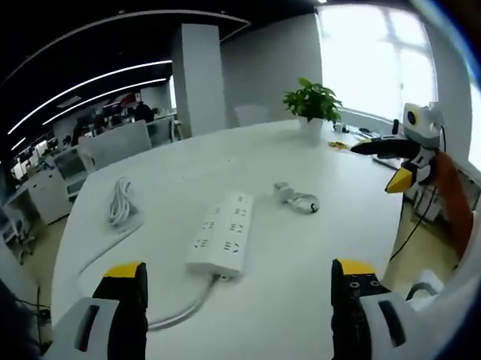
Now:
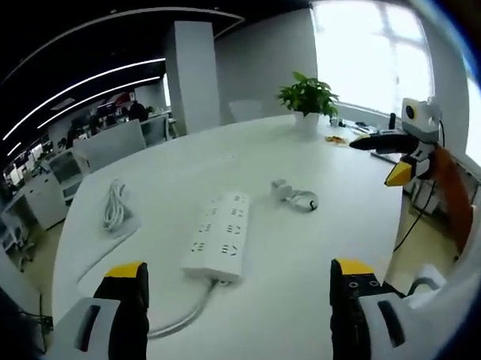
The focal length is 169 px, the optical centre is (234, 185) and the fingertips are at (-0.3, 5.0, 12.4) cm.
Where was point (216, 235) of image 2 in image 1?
[219, 232]
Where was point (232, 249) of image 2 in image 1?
[235, 246]
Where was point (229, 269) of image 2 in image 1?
[231, 265]
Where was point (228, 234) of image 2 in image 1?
[231, 232]
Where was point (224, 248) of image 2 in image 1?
[226, 245]
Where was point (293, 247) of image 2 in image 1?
[294, 246]
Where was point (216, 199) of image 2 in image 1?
[220, 199]
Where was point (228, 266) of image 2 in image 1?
[229, 262]
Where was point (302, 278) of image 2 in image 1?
[303, 277]
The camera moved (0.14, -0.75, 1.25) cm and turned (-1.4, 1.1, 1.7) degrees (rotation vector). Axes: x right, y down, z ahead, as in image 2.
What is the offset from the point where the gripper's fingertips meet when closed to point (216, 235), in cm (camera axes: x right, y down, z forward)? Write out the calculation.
Same point in image 1: (219, 232)
Lens distortion: small
Without the rotation = (219, 232) rotated by (1.4, -1.1, -1.7) degrees = (217, 228)
Shift in y = 228 - 235 = -7 px, too small to triangulate
Depth by eye ≈ 26.8 cm
Right of the camera ≈ -3.0 cm
Down from the camera ≈ 8.2 cm
From the fingertips = (right, down, depth) - fingertips = (-3.0, 8.2, 26.8) - (-0.3, 5.0, 12.4) = (-2.7, 3.2, 14.4) cm
Is that point where the fingertips would close? no
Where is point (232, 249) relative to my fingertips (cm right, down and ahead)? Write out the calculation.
Same point in image 1: (235, 246)
Lens distortion: small
Without the rotation = (235, 246) rotated by (1.4, -1.1, -1.7) degrees = (233, 241)
Shift in y = 241 - 249 = -8 px, too small to triangulate
Depth by eye ≈ 24.8 cm
Right of the camera ≈ -0.3 cm
Down from the camera ≈ 9.9 cm
From the fingertips = (right, down, depth) - fingertips = (-0.3, 9.9, 24.8) - (-0.3, 5.0, 12.4) = (0.0, 4.9, 12.4) cm
Is that point where the fingertips would close? no
